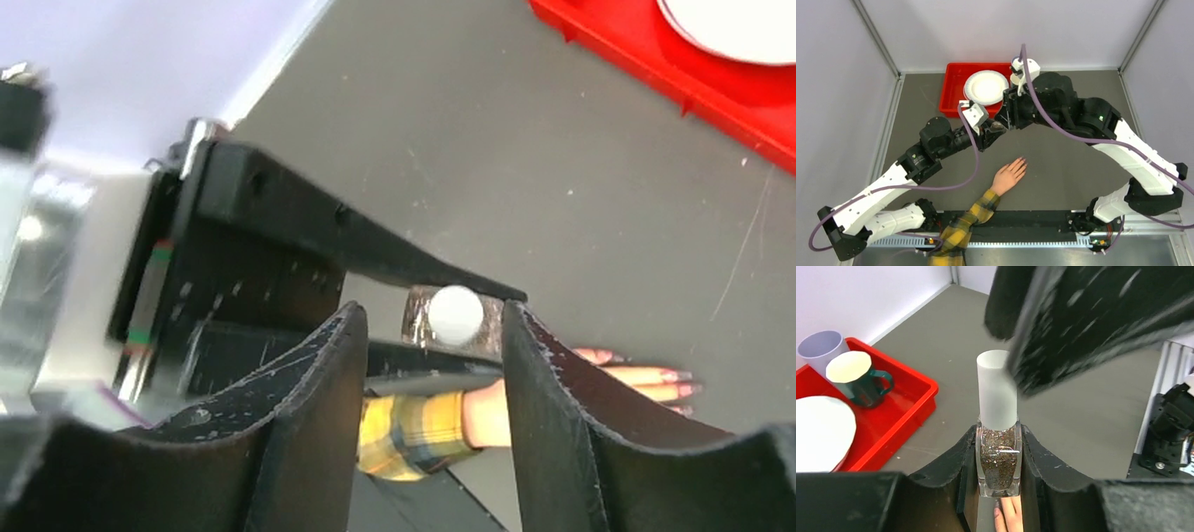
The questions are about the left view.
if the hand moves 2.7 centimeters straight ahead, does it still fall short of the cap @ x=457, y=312 no
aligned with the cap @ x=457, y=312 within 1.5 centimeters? no
